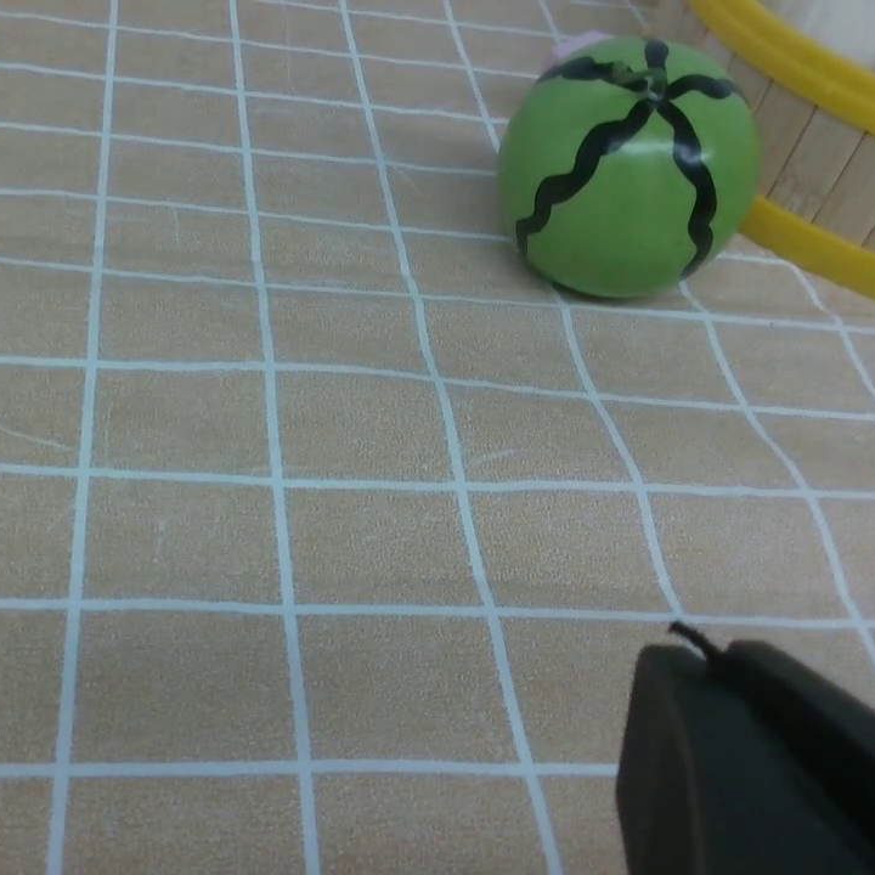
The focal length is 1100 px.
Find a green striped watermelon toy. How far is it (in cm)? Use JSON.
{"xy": [628, 168], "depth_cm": 30.1}
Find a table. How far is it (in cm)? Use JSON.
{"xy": [108, 509], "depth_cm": 25.9}
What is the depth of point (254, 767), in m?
0.220
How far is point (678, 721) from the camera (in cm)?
9.9
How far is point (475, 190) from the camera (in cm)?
38.6
